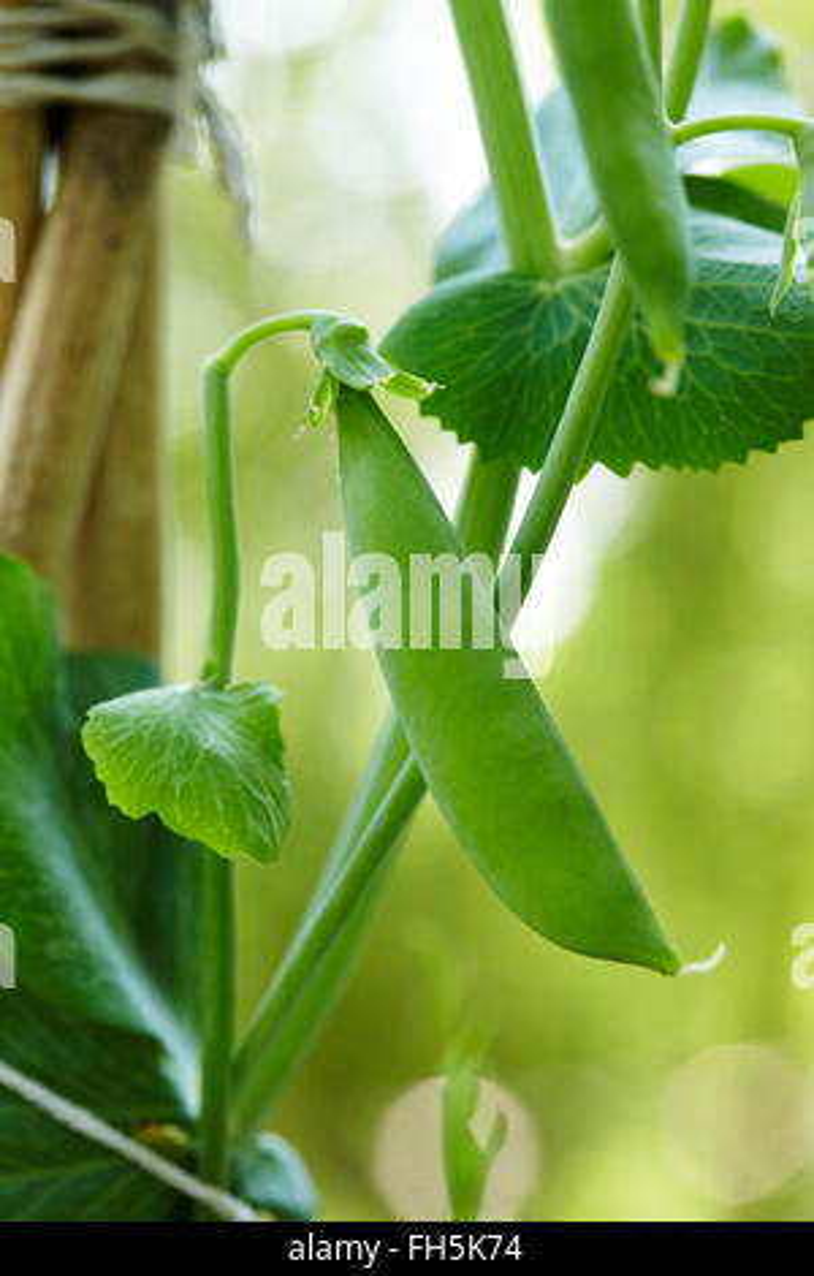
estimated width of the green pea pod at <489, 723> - 1.4 cm
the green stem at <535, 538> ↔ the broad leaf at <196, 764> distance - 4.8 cm
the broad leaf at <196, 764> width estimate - 1.9 cm
